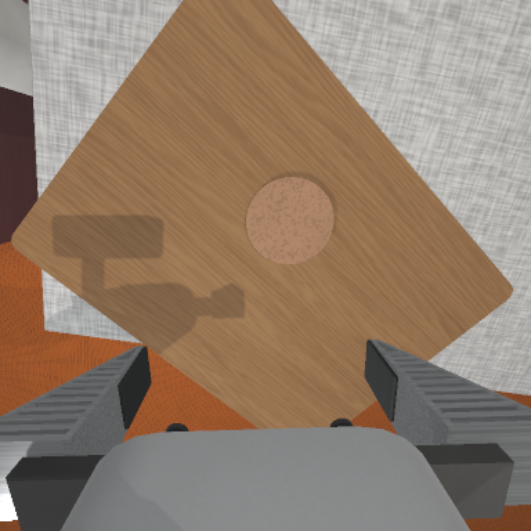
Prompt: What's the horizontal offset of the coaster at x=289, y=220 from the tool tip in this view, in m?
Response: Right 0.036 m.

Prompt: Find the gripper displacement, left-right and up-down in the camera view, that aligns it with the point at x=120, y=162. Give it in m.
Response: Left 0.129 m, up 0.086 m.

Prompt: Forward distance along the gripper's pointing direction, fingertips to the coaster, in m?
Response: About 0.211 m.

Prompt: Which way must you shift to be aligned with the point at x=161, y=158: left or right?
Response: Left.

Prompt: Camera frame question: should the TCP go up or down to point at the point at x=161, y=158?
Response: Up.

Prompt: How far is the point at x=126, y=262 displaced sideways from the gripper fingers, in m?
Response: Left 0.137 m.

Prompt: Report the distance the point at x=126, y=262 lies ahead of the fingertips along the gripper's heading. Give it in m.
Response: About 0.217 m.

